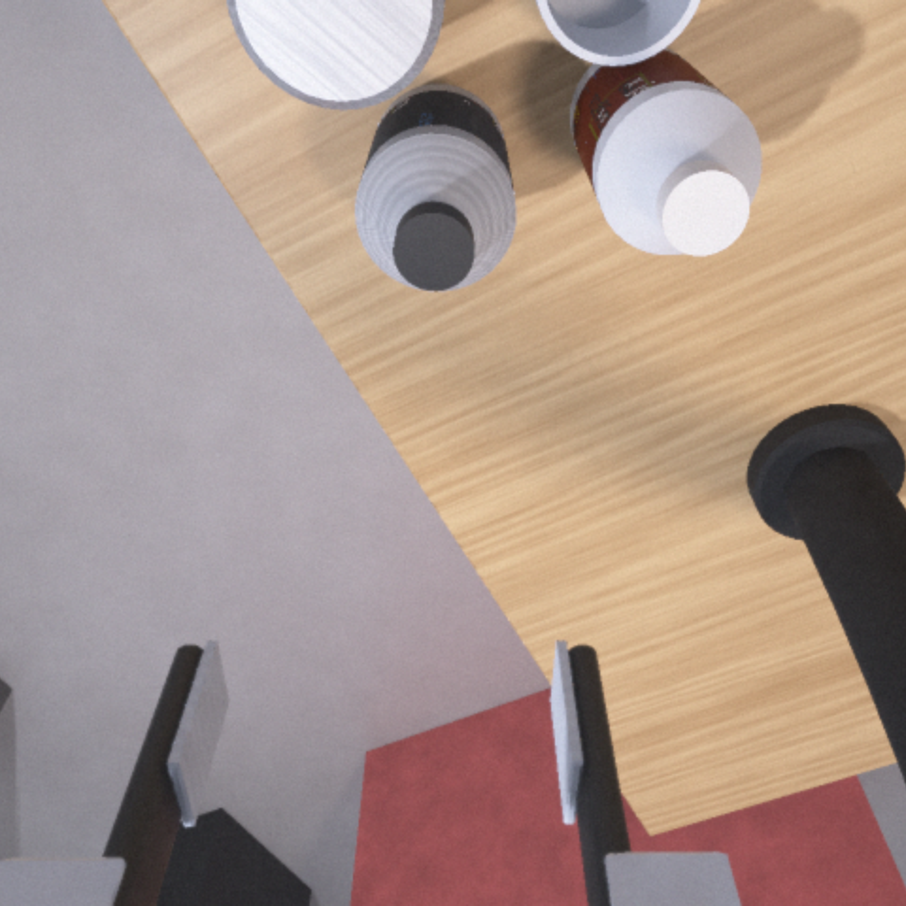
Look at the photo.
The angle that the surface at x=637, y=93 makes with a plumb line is 0 degrees.
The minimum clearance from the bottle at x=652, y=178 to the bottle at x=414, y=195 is 32 mm.
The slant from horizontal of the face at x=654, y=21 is 88 degrees.
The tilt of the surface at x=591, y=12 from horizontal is 0 degrees.
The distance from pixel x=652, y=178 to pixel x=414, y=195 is 88 mm.
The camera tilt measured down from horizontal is 56 degrees.
